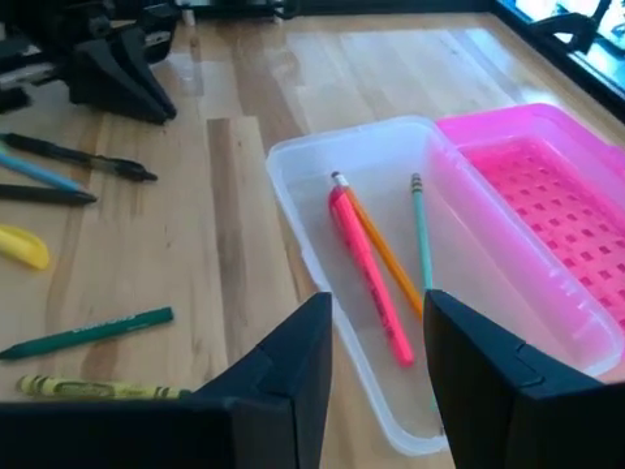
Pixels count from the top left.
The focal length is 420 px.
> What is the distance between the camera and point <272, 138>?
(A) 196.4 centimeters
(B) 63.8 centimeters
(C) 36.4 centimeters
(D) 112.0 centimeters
C
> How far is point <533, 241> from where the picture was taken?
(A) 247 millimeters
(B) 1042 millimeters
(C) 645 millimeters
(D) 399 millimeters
A
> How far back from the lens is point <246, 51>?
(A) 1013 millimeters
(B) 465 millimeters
B
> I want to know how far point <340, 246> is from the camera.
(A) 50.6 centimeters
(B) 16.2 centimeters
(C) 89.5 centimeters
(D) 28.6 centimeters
D
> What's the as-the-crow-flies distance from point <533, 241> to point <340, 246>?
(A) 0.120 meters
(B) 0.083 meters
A
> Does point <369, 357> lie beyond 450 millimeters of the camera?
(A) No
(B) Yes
A
